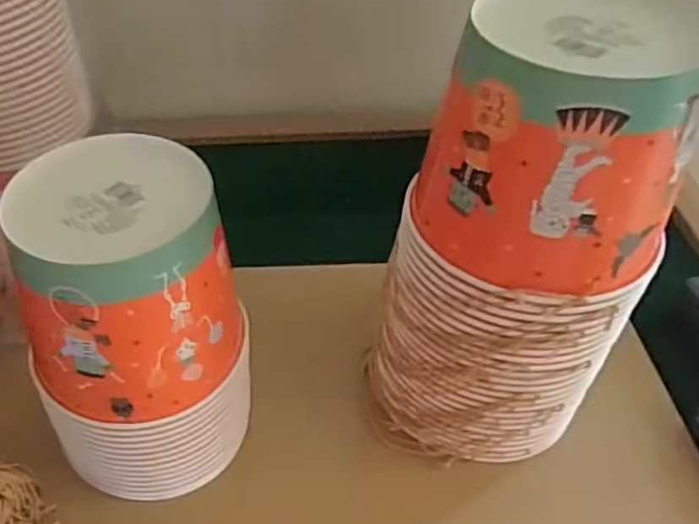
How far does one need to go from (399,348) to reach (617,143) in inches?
8.53

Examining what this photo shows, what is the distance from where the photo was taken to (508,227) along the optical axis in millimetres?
413

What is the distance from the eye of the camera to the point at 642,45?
0.402m

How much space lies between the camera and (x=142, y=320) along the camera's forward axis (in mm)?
381

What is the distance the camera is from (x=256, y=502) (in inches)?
22.98

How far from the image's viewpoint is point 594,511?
52.8 cm

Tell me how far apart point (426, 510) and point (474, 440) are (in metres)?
0.065

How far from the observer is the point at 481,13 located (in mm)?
401

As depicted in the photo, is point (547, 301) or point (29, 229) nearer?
point (29, 229)

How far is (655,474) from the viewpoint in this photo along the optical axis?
564 mm

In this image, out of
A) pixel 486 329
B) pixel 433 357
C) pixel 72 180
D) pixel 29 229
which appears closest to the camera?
pixel 29 229

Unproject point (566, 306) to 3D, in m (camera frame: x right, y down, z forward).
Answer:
(0.124, 0.028, 0.429)

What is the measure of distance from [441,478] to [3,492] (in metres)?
0.329

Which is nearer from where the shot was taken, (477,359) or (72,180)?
(72,180)

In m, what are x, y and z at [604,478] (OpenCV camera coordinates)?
(0.191, 0.169, 0.551)

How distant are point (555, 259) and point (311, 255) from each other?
326 millimetres

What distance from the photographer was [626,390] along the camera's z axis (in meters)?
0.621

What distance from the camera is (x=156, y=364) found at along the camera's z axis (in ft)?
1.331

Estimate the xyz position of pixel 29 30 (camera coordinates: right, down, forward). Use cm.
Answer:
(-27.0, -19.4, 54.7)

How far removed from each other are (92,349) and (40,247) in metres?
0.070

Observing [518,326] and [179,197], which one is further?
[518,326]

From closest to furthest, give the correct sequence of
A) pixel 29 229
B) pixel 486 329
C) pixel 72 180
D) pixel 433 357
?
pixel 29 229, pixel 72 180, pixel 486 329, pixel 433 357

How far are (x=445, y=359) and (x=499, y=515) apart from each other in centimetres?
13.1
